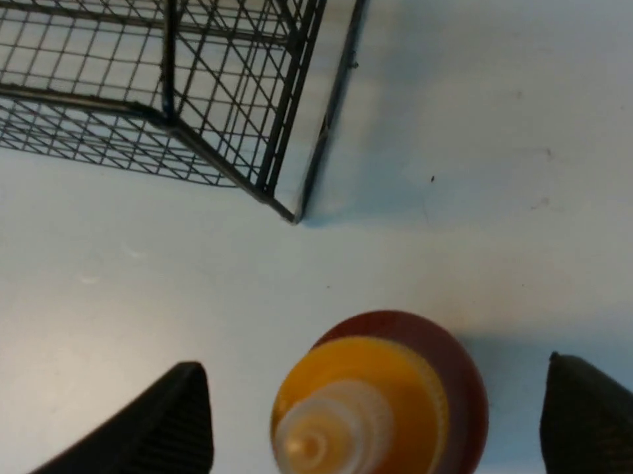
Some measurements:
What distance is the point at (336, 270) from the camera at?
26.3 cm
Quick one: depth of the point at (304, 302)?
26.3 cm
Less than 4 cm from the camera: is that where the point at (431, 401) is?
No
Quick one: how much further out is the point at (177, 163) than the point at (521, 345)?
5.9 cm
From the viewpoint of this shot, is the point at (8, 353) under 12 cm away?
No
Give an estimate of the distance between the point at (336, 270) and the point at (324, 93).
8.7 cm
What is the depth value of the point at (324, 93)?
28.8 cm
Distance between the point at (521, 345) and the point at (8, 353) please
23.3 cm
